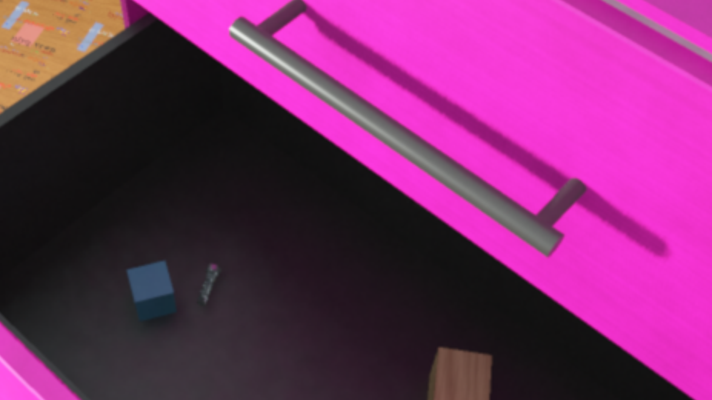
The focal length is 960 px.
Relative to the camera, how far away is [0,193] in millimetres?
559

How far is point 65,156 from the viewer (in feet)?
1.929

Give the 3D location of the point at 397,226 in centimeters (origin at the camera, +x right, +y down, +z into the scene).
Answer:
(2.7, 1.8, 64.2)

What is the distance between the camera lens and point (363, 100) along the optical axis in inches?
15.59

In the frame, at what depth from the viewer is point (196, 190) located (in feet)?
2.164

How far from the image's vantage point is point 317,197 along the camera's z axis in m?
0.663

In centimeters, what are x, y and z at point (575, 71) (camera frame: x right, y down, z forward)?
(7.8, -4.6, 34.9)

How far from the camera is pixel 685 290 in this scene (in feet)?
1.244

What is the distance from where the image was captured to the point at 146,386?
1.868ft

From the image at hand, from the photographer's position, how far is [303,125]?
644 mm

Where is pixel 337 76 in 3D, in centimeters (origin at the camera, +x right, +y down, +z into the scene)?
(-0.9, -5.8, 44.9)

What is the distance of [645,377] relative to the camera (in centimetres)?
55.8
